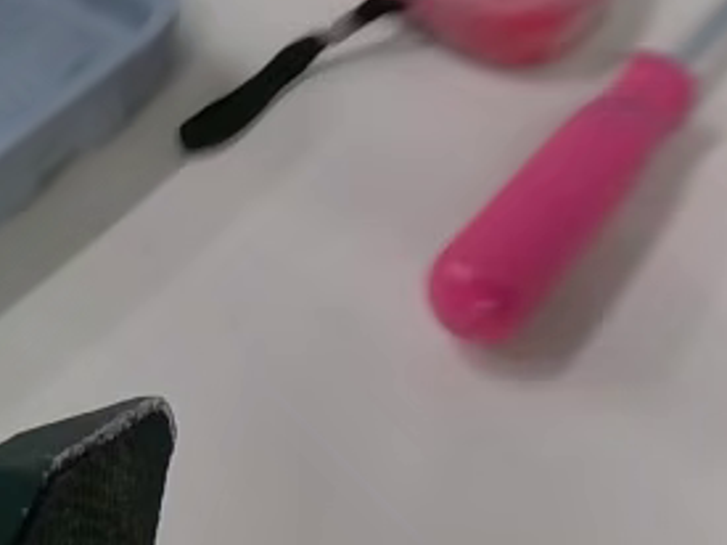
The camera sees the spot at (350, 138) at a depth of 10 in.
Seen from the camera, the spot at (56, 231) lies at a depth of 9 in.
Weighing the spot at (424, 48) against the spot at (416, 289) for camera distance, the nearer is the spot at (416, 289).
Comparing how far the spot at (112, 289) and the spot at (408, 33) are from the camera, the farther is the spot at (408, 33).
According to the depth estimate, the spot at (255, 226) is 9 in from the camera.
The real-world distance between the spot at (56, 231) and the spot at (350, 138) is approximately 3 in.
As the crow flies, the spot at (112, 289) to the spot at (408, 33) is 4 in.
